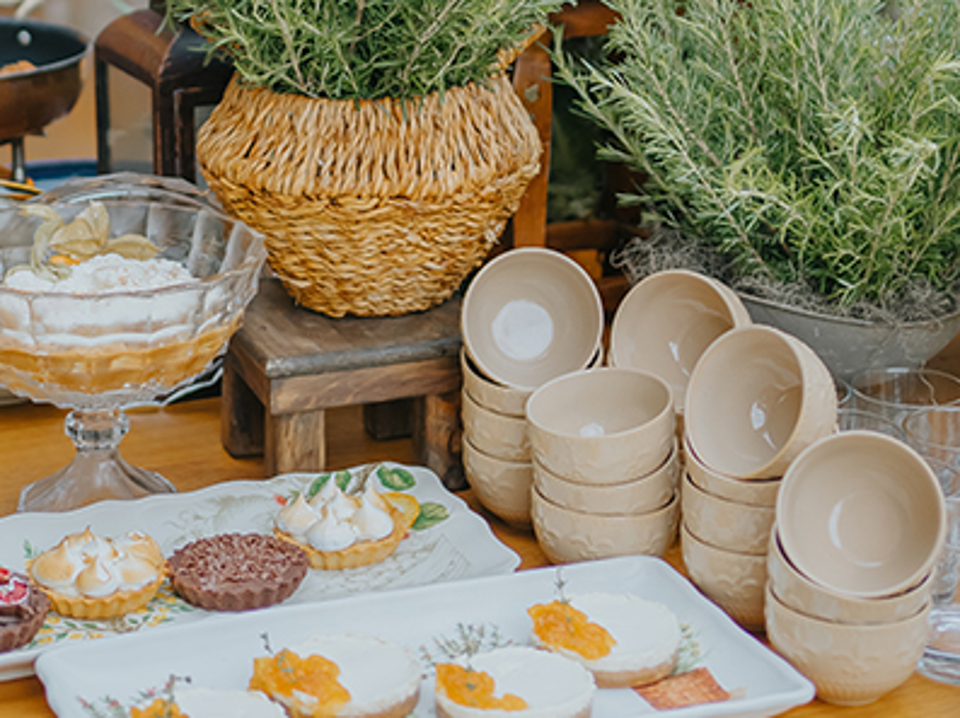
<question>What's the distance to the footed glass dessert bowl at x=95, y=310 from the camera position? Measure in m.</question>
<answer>Depth: 1.55 meters.</answer>
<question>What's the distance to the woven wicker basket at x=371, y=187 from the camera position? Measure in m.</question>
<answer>Depth: 1.61 meters.</answer>
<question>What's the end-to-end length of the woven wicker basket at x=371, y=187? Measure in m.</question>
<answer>around 0.17 meters</answer>
